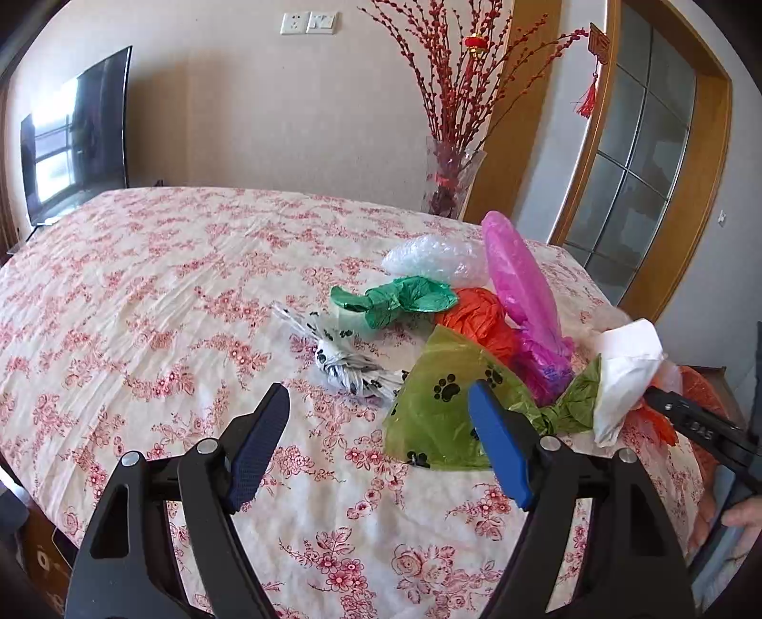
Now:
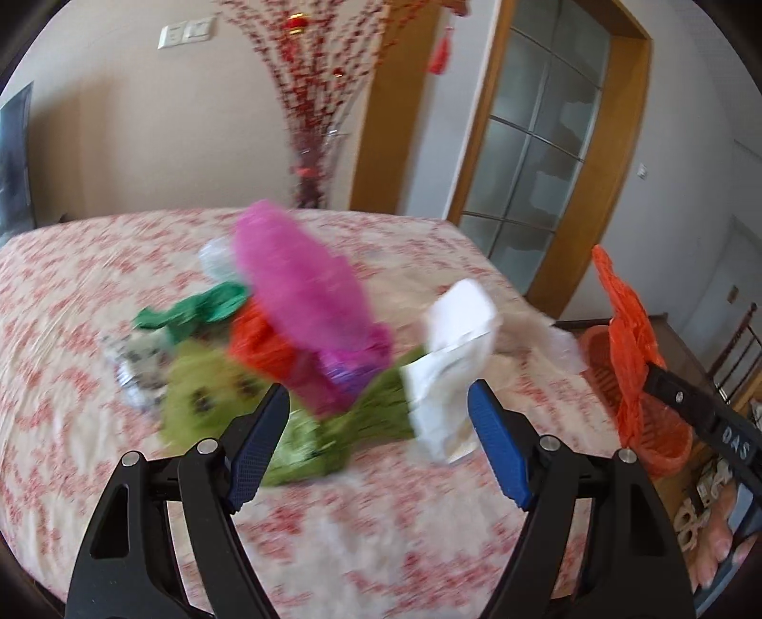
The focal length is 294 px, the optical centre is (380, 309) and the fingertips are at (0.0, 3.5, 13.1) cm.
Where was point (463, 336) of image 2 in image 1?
[642, 355]
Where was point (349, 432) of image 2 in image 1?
[555, 422]
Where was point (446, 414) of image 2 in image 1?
[614, 411]
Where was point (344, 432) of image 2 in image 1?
[553, 421]
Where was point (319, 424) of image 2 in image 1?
[540, 414]
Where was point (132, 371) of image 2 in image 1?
[338, 351]
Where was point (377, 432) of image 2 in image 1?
[564, 424]
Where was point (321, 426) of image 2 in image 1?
[541, 415]
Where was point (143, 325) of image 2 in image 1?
[352, 305]
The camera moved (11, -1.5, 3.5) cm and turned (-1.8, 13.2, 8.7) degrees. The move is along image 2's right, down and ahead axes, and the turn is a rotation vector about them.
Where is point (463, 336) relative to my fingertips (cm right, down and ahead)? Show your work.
Same point in image 1: (642, 355)
Lens distortion: too large to triangulate
Depth ~ 18.7 cm
Right of the camera ~ 5.5 cm
Down from the camera ~ 1.8 cm
Offset = (right, down, depth) - fingertips = (5.5, 1.8, 18.7) - (0.0, 3.5, 13.1) = (5.5, -1.7, 5.6) cm
Between the fingers? no
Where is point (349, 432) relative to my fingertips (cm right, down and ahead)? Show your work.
Same point in image 1: (555, 422)
Lens distortion: too large to triangulate
Depth ~ 16.2 cm
Right of the camera ~ -1.8 cm
Down from the camera ~ 7.2 cm
Offset = (right, down, depth) - fingertips = (-1.8, 7.2, 16.2) - (0.0, 3.5, 13.1) = (-1.8, 3.7, 3.1) cm
Between the fingers? no
